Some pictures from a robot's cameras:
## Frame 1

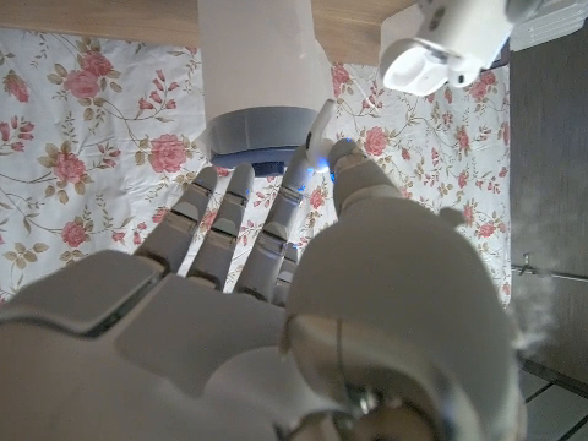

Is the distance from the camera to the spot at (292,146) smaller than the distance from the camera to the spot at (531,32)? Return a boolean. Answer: true
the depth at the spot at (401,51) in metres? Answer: about 0.138 m
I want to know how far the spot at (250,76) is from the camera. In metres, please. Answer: about 0.302 m
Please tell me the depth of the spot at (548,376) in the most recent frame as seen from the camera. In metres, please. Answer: about 1.798 m
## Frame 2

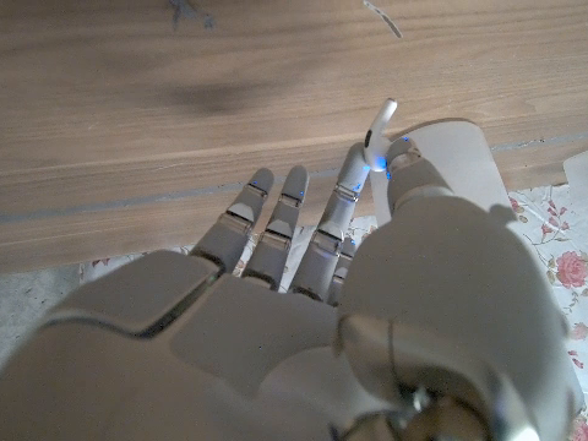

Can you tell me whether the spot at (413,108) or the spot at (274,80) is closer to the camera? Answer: the spot at (274,80)
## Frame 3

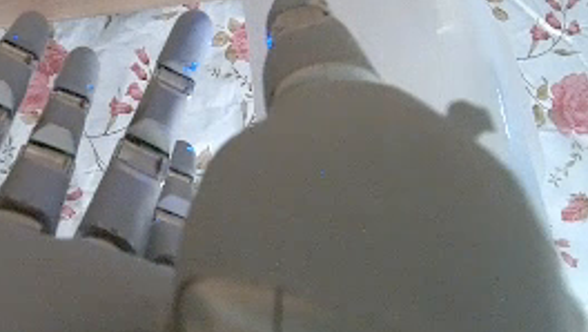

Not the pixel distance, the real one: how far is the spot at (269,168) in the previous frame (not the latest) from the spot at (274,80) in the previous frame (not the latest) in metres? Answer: about 0.128 m
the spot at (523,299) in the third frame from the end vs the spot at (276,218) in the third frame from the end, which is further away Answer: the spot at (523,299) in the third frame from the end
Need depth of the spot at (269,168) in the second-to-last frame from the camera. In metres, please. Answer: about 0.315 m
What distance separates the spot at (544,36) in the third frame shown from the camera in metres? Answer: about 0.821 m
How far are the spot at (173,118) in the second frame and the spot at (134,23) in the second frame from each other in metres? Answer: about 0.072 m
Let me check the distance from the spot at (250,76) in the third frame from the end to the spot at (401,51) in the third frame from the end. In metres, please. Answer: about 0.205 m
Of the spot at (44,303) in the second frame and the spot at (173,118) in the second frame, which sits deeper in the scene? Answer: the spot at (44,303) in the second frame
